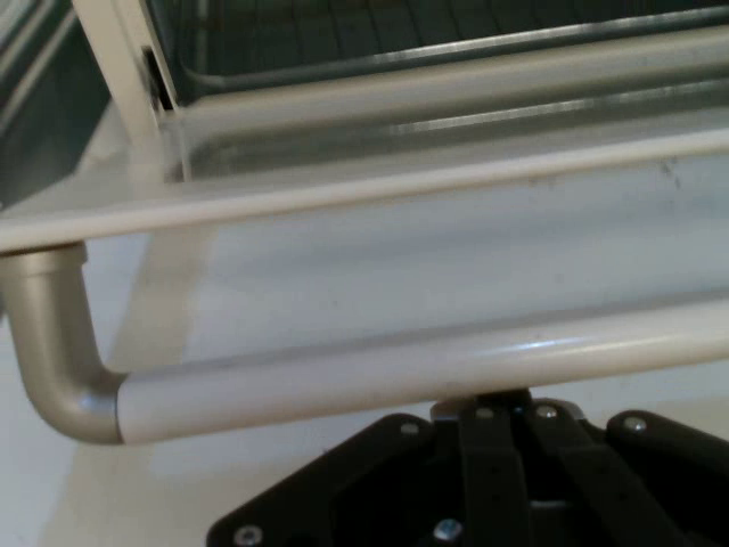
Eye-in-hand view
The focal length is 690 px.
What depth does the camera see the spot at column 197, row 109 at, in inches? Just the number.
13.8
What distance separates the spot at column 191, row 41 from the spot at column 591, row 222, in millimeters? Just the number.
241
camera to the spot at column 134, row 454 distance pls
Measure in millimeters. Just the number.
304
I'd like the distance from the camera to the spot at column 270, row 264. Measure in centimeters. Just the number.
36.6
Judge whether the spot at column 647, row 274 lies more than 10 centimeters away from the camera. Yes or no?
Yes
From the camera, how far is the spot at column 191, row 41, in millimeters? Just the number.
390
